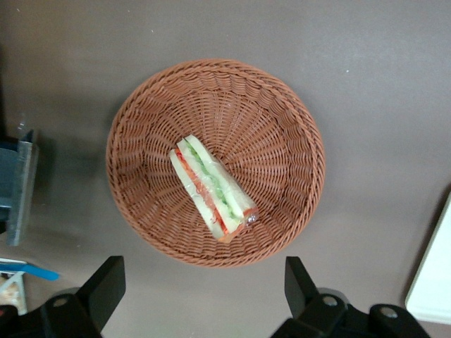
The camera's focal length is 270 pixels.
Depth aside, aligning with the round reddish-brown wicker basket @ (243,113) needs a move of 4 centimetres right and 10 centimetres up.
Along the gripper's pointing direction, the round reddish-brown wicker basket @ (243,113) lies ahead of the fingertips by 23 centimetres.
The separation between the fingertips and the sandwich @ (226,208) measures 16 centimetres.
